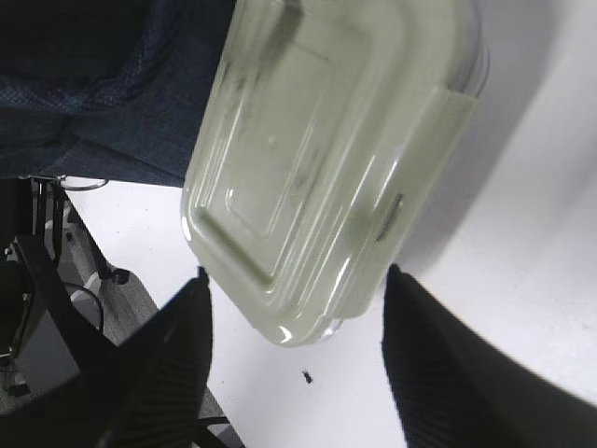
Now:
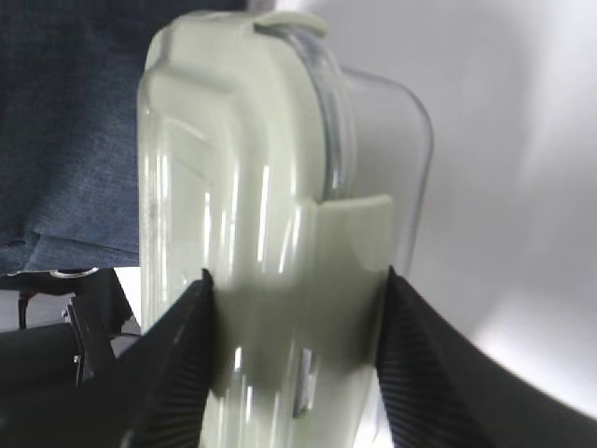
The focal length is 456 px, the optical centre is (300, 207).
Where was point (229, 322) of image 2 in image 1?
moved
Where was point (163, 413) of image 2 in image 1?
on the gripper
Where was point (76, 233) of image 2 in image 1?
[117, 143]
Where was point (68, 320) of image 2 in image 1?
[13, 258]
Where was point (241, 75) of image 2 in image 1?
out of view
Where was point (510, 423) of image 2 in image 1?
on the gripper
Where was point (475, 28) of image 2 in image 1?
out of view
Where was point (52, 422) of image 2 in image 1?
on the gripper
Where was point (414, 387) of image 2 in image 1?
on the gripper
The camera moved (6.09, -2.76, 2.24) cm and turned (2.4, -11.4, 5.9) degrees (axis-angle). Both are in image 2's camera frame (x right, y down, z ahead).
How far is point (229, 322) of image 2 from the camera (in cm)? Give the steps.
In image 1: it moved, so can't triangulate
Estimated depth ≈ 10.4 cm
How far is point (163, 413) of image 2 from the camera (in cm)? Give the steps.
In image 1: it moves with the camera, so can't triangulate
Estimated depth ≈ 7.1 cm
